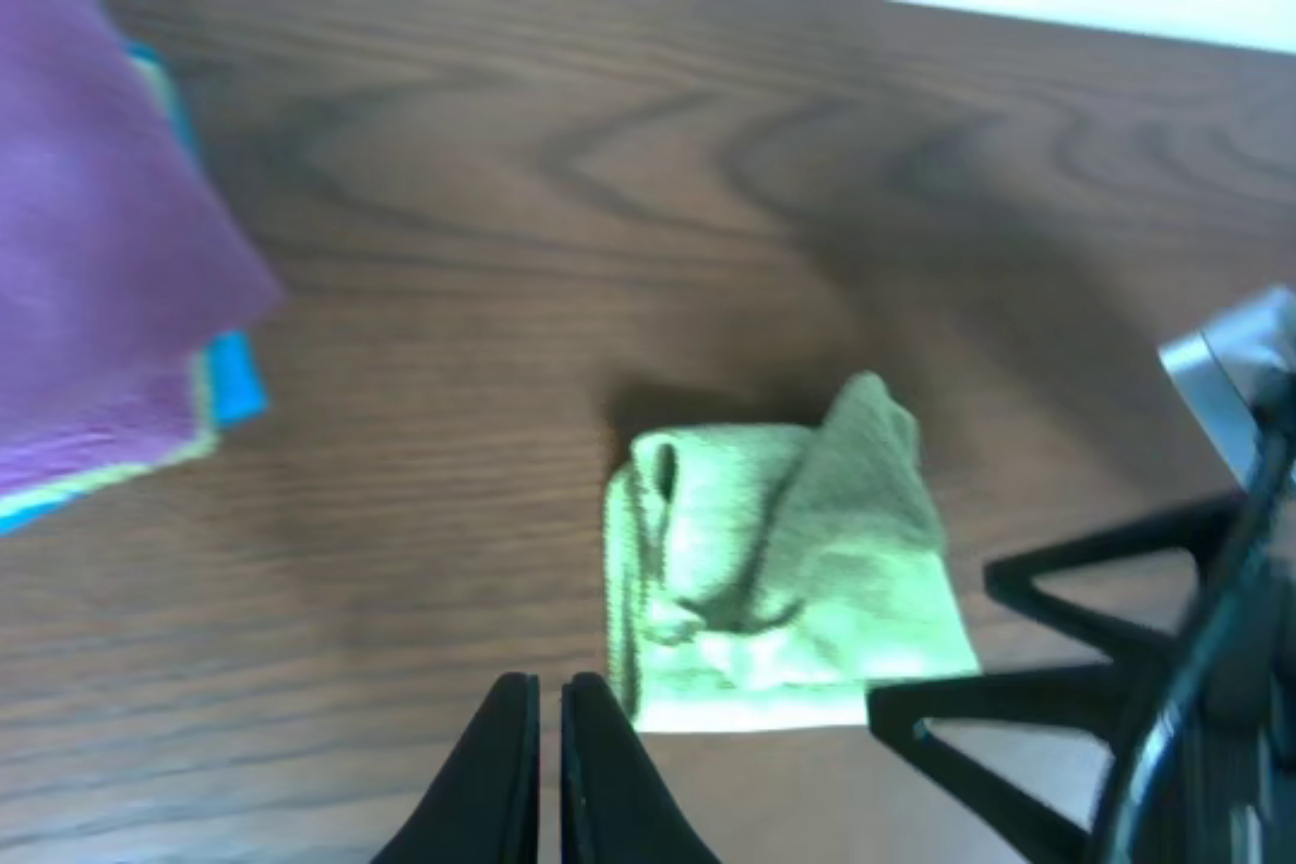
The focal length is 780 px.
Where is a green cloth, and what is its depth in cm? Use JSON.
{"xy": [781, 598], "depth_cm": 27.4}
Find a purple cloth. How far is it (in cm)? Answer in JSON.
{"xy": [18, 265], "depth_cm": 15.7}
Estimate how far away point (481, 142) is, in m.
0.322
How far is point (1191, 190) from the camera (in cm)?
50.6
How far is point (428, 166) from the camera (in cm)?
31.1
